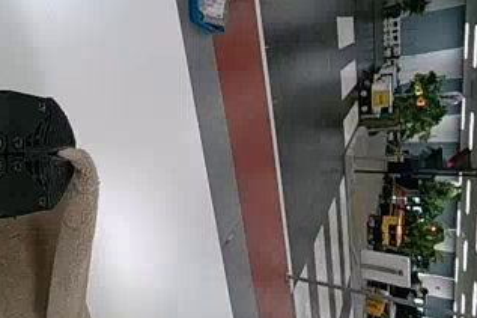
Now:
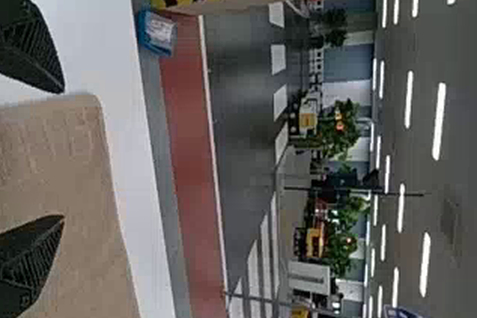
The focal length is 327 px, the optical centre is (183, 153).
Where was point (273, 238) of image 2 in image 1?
[342, 227]
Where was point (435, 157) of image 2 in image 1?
out of view
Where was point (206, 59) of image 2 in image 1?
[264, 36]
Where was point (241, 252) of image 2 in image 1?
[306, 237]
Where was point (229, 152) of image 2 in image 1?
[291, 133]
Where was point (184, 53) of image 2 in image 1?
[238, 30]
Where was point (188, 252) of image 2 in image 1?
[249, 232]
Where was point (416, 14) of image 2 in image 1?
out of view
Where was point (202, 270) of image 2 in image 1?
[264, 252]
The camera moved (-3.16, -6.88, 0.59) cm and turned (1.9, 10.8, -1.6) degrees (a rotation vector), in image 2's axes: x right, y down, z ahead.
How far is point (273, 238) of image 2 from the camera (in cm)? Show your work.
Same point in image 1: (342, 227)
Lens distortion: small
Without the rotation = (342, 227) rotated by (-1.9, -10.8, 1.6) degrees = (270, 236)
Parallax in x = 270 - 273 = -3 px, too small to triangulate
Depth ≈ 641.9 cm
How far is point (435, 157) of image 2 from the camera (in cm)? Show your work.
Same point in image 1: out of view, so can't triangulate
Depth ≈ 538.3 cm
